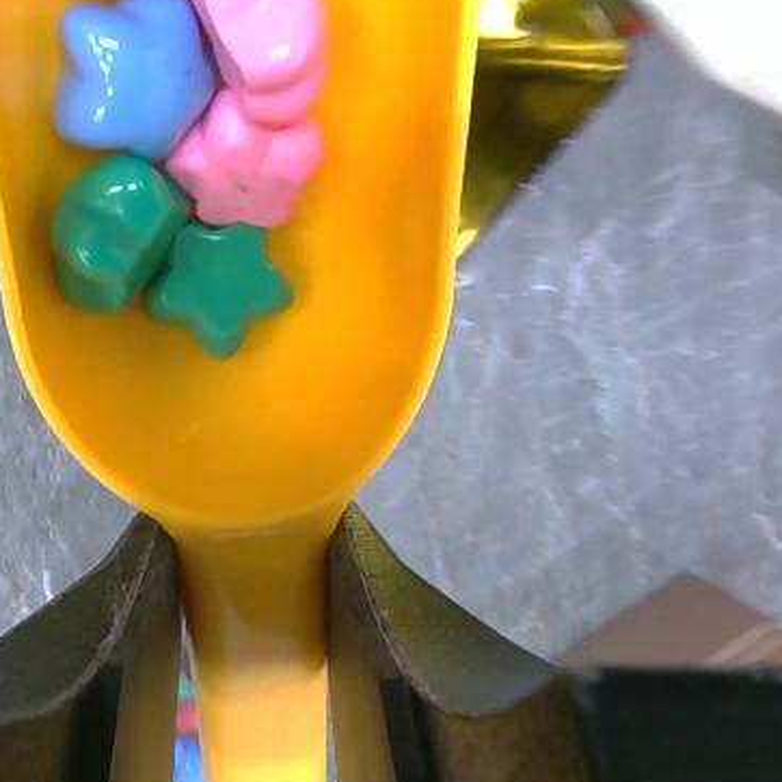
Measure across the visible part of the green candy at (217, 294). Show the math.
Actual size ≈ 1.6 cm
Endpoints: (195, 331), (259, 229)
Size in pixels = sqrt((259 - 195)^2 + (331 - 229)^2) = 120 px
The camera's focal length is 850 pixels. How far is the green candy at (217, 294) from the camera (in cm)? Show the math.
Depth = focal length * actual size / size in pixels = 850 * 1.6 / 120 = 11.3 cm
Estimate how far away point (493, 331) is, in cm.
35.6
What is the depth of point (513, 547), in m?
0.40
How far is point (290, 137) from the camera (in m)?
0.11
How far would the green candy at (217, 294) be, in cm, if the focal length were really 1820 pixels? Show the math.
Depth = focal length * actual size / size in pixels = 1820 * 1.6 / 120 = 24.3 cm
